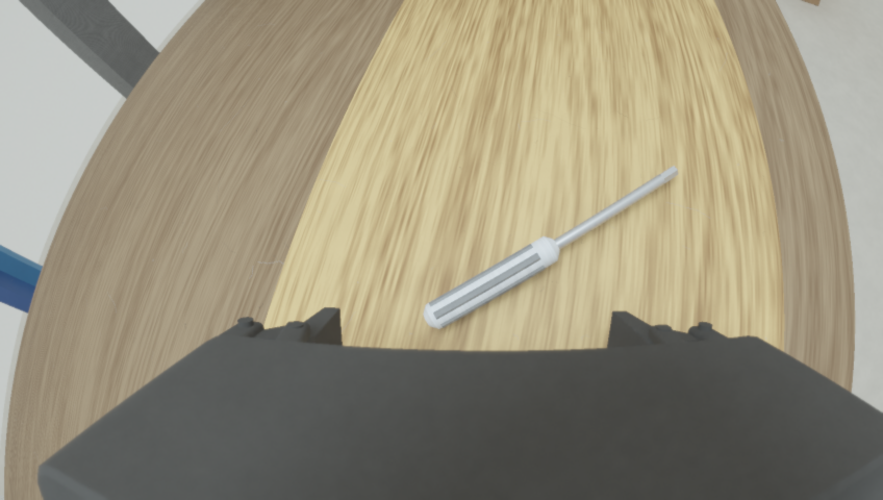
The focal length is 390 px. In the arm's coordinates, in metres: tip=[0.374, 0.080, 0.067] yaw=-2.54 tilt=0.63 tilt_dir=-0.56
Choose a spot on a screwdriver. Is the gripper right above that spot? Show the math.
Screwdriver: pixel (526, 261)
Spot straight below the gripper: (501, 359)
Error right in the picture: about 0.014 m
Error up in the picture: about 0.039 m
Picture right, in the arm's axes = (cos(yaw), sin(yaw)) = (cos(-2.54), sin(-2.54)) = (-0.824, -0.566)
Picture up, in the arm's axes = (-sin(yaw), cos(yaw)) = (0.566, -0.824)
Move = error right * picture right + error up * picture up = 0.014 * (-0.824, -0.566) + 0.039 * (0.566, -0.824) = (0.011, -0.040) m
New position = tip + move = (0.374, 0.080) + (0.011, -0.040) = (0.385, 0.040) m
Length of the move = sqrt(0.011^2 + (-0.040)^2) = 0.041 m
Lined up (within 0.02 m)? 0.041 >= 0.02, so no
